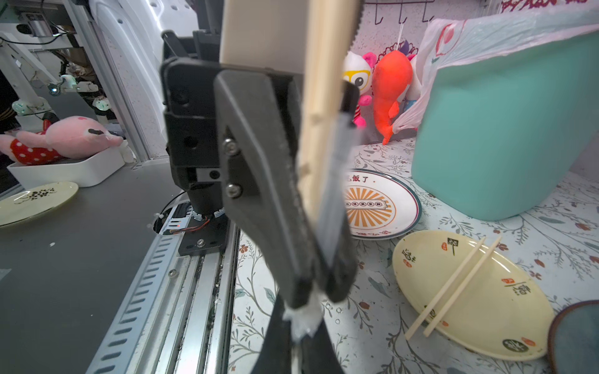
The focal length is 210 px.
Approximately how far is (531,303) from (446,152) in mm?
214

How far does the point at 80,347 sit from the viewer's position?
226 millimetres

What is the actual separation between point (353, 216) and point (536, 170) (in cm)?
26.0

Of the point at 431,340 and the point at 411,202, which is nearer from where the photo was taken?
the point at 431,340

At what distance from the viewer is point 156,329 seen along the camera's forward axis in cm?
23.6

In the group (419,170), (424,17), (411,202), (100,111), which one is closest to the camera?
(411,202)

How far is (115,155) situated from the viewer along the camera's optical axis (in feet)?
1.857

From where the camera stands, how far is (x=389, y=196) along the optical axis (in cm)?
40.3

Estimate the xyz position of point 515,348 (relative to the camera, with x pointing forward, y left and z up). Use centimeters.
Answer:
(19.5, -20.4, -14.4)

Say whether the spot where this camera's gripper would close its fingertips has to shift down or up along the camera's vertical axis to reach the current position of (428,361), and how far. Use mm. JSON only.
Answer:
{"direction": "down", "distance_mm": 109}

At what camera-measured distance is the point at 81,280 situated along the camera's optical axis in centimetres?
29.4

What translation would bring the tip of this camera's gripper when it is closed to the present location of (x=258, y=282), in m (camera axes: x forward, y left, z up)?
(0.183, 0.052, -0.073)

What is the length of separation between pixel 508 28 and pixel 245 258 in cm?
42.3

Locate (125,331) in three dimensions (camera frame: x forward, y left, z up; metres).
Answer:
(0.236, 0.194, -0.156)

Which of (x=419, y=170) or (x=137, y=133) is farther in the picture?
(x=137, y=133)

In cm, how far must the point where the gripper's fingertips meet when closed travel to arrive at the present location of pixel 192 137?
8.7

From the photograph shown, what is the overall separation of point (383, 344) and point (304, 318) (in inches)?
8.09

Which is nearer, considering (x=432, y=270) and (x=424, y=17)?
(x=432, y=270)

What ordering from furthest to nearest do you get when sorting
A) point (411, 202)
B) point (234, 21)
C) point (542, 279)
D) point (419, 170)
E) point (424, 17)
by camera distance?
1. point (424, 17)
2. point (419, 170)
3. point (411, 202)
4. point (542, 279)
5. point (234, 21)

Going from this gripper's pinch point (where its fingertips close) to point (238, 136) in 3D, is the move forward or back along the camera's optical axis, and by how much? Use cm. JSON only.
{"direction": "back", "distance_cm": 2.3}

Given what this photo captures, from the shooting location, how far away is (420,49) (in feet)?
1.147

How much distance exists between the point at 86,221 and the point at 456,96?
2.221 ft

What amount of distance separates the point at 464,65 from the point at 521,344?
0.304m

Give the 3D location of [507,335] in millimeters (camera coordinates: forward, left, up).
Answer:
(210, -211, -143)

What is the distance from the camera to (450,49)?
293 millimetres

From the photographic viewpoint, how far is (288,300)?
53 millimetres

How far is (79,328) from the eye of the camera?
0.242 metres
